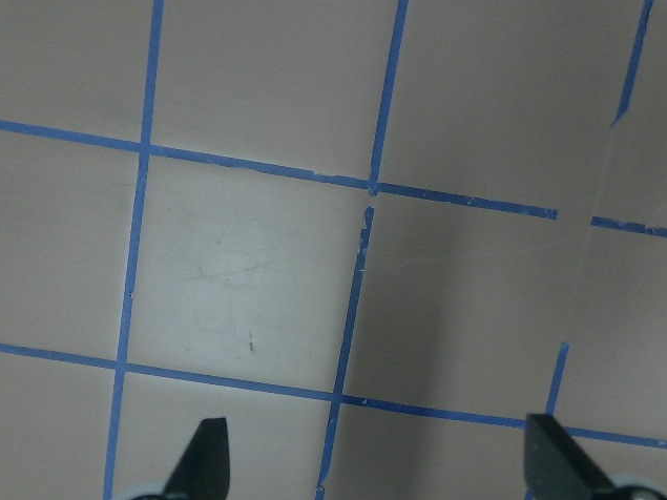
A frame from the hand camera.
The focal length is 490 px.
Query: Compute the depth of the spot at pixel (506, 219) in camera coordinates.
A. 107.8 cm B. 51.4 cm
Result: B
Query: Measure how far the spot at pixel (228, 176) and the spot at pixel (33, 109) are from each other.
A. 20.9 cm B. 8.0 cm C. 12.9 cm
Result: A
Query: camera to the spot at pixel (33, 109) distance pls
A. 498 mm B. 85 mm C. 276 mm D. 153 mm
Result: A
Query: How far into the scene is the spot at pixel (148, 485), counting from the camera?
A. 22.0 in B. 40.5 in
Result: A
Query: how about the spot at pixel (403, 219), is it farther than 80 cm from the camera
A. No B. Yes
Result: A
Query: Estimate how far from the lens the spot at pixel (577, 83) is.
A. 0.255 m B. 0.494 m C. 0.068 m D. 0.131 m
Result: B
